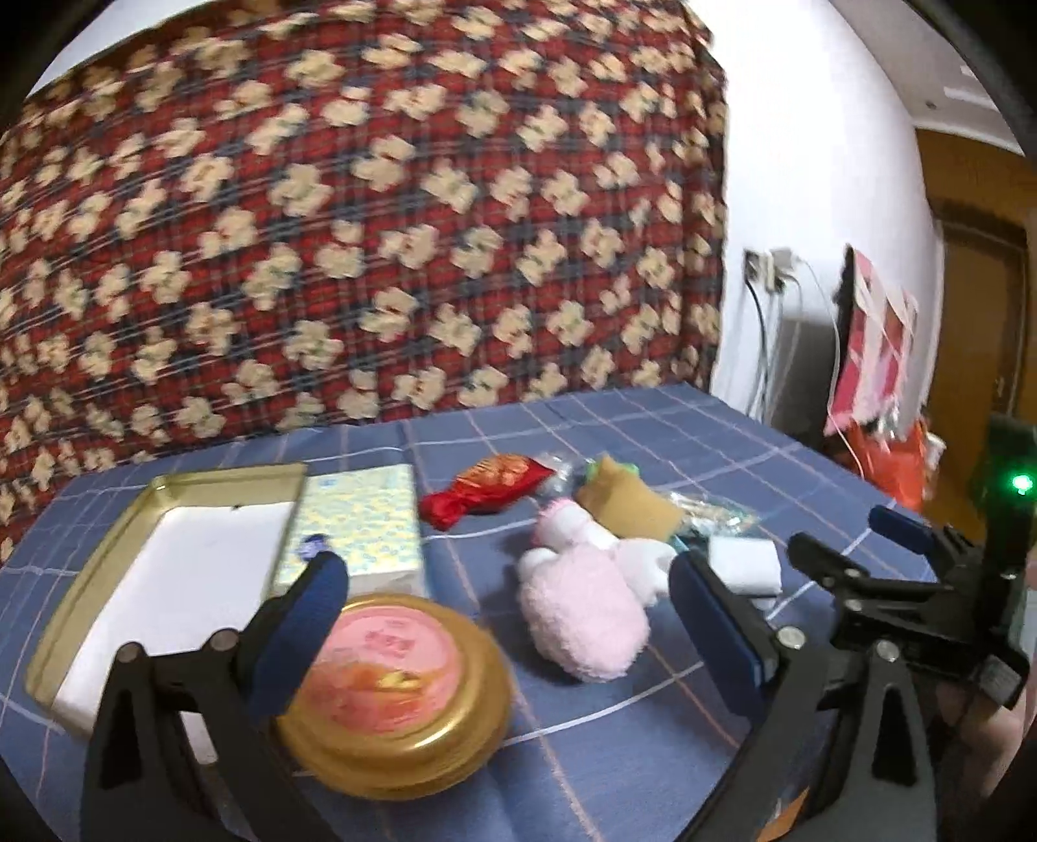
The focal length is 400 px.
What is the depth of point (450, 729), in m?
0.127
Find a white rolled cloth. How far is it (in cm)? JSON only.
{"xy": [745, 566], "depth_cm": 23.7}
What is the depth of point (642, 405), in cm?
62.0
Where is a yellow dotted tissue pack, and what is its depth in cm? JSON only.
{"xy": [360, 525], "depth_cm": 24.5}
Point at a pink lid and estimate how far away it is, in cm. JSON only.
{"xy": [389, 674], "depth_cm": 14.9}
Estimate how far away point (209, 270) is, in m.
0.354
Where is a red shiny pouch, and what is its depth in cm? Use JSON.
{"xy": [493, 483], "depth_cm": 34.4}
